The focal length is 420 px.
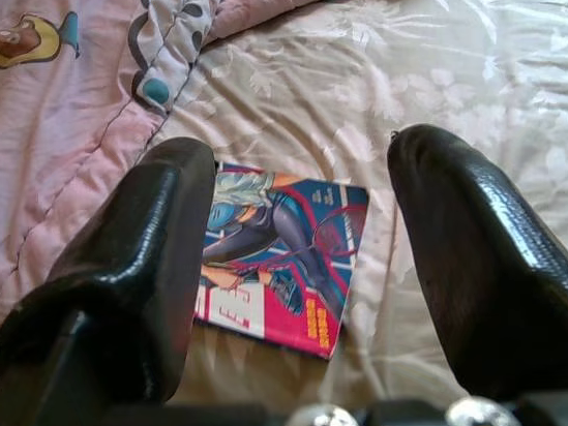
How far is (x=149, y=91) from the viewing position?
43.8 cm

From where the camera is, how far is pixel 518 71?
19.15 inches

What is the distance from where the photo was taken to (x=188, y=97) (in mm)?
465

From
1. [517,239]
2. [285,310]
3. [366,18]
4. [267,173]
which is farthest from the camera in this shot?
[366,18]

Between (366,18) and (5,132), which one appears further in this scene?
(366,18)

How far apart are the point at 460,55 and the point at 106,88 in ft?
1.385

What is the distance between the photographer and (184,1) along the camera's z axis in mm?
470

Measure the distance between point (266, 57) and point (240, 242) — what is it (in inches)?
10.55

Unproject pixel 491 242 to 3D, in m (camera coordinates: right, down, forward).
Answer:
(0.031, 0.004, 0.060)

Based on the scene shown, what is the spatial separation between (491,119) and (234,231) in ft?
1.010

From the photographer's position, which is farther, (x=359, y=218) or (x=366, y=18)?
(x=366, y=18)

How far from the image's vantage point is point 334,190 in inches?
14.68

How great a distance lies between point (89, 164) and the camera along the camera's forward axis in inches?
15.23

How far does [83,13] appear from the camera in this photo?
44.5cm

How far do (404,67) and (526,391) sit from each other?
48.3 cm

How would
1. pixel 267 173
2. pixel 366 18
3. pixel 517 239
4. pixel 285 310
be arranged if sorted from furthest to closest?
pixel 366 18
pixel 267 173
pixel 285 310
pixel 517 239

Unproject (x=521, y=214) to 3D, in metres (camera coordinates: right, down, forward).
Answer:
(0.036, 0.000, 0.061)

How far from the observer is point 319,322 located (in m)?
0.313

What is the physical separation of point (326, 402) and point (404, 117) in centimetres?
30.1

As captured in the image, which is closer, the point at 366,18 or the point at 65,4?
the point at 65,4

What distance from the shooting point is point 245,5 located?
0.521 m

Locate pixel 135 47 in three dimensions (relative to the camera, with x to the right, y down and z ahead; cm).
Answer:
(-16.1, -17.9, 44.4)

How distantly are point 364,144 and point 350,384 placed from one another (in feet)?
0.773
